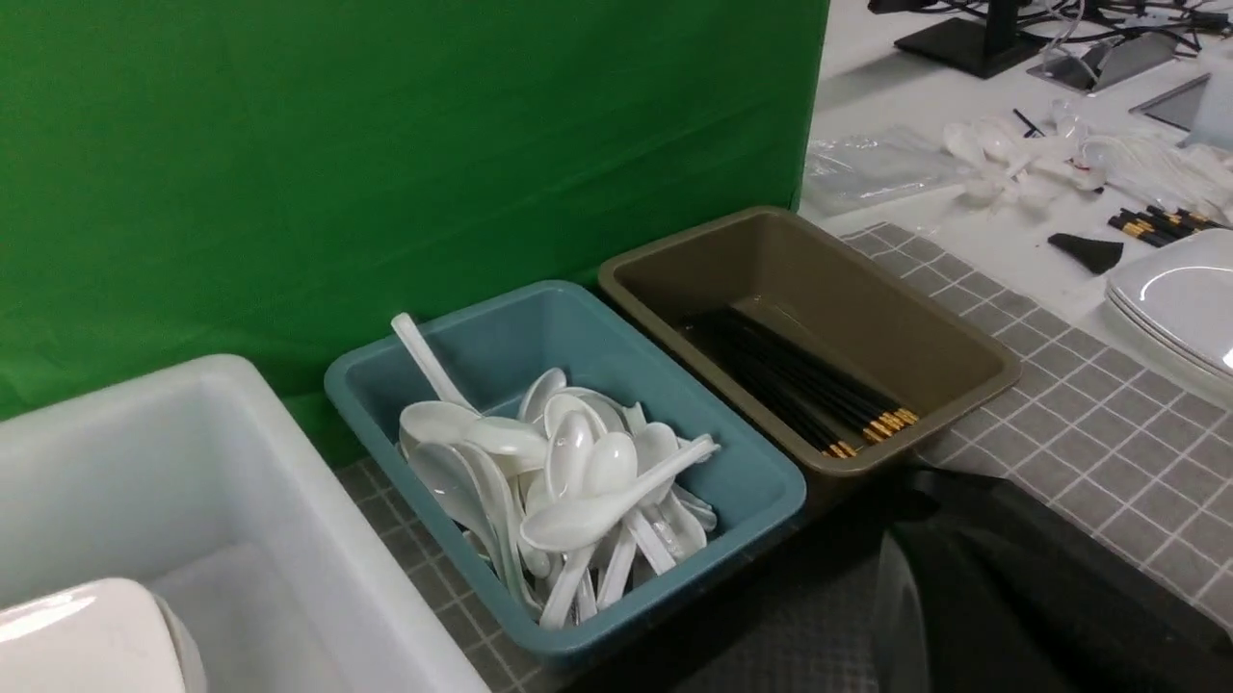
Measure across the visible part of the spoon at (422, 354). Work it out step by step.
Physical size ≈ 8.1 cm
Edge pixels: (395, 316), (457, 403)
Size in the image = √((457 − 395)² + (403 − 316)²) = 107 px
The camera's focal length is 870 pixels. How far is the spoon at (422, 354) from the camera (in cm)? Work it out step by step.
Distance = focal length × physical size ÷ size in the image = 870 × 8.1 ÷ 107 = 65.9 cm
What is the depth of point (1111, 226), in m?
1.03
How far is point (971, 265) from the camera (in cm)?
96.8
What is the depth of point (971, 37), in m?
1.45
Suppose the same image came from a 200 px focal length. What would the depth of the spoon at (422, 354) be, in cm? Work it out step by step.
Distance = focal length × physical size ÷ size in the image = 200 × 8.1 ÷ 107 = 15.1 cm
